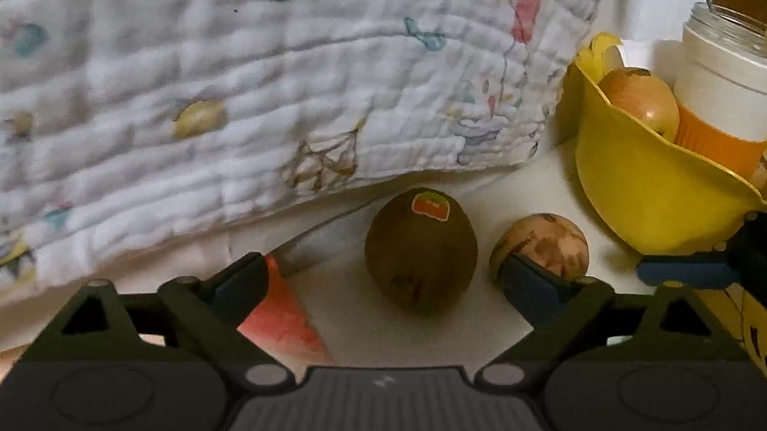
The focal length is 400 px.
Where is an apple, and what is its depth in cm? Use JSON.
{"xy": [633, 90], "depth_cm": 20.4}
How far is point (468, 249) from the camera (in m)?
0.19
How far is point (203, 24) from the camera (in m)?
0.10
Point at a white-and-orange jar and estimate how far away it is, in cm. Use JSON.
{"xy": [724, 68], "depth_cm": 16.1}
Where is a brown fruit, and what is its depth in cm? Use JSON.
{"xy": [422, 245], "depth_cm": 17.6}
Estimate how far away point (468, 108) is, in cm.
17.4
